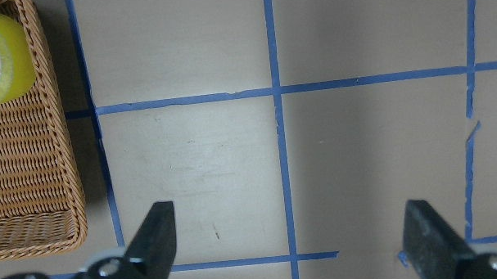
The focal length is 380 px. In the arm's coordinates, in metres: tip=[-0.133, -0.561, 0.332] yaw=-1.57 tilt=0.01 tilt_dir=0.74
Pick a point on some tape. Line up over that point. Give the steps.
Tape: pixel (17, 77)
Spot straight below the gripper: (277, 95)
Offset right in the picture ~ -0.294 m
Offset up in the picture ~ 0.033 m
Picture right, in the arm's axes = (cos(yaw), sin(yaw)) = (cos(-1.57), sin(-1.57)) = (0.001, -1.000)
Picture up, in the arm's axes = (-sin(yaw), cos(yaw)) = (1.000, 0.001)
Move = offset right * picture right + offset up * picture up = -0.294 * (0.001, -1.000) + 0.033 * (1.000, 0.001) = (0.033, 0.294) m
Target = tip + move = (-0.133, -0.561) + (0.033, 0.294) = (-0.100, -0.267) m
Distance to move = sqrt(0.033**2 + 0.294**2) = 0.296 m
Lined up before the move (within 0.02 m)? 0.296 >= 0.02, so no
